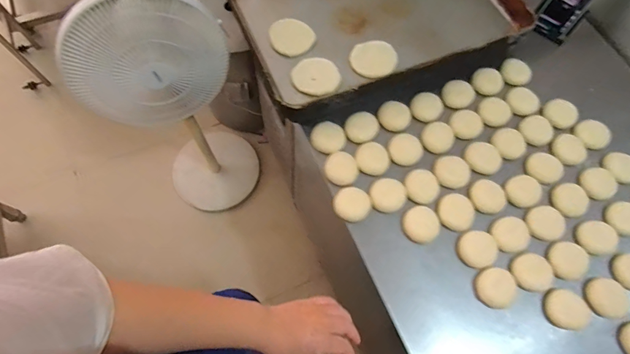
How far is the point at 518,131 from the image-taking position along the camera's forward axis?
2.513ft

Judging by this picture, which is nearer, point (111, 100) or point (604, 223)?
point (604, 223)

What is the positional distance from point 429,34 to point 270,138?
3.028 ft

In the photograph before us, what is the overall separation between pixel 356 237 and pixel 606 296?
0.441 m

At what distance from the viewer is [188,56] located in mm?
813

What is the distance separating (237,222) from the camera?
1.435 m

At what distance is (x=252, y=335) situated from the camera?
45.7 cm

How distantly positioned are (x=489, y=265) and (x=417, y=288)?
135 millimetres

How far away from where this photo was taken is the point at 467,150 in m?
0.744

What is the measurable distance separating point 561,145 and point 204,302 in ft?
2.451

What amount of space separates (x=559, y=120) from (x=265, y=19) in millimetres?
711

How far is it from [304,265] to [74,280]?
1014mm

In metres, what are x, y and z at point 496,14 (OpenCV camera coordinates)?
(0.431, -0.386, 0.859)

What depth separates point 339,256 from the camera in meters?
1.288

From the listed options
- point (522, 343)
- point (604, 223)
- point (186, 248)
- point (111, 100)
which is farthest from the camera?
point (186, 248)

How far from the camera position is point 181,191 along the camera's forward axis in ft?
4.970

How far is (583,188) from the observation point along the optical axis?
71.0 centimetres

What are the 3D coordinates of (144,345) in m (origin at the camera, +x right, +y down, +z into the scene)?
(-0.182, 0.180, 0.386)

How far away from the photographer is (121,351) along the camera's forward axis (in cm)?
37.2

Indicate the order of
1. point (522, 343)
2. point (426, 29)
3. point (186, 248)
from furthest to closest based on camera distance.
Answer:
point (186, 248) > point (426, 29) > point (522, 343)

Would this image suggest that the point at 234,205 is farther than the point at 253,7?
Yes

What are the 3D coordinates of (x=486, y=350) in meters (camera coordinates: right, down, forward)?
(0.291, 0.293, 0.614)

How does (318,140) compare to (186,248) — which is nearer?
(318,140)
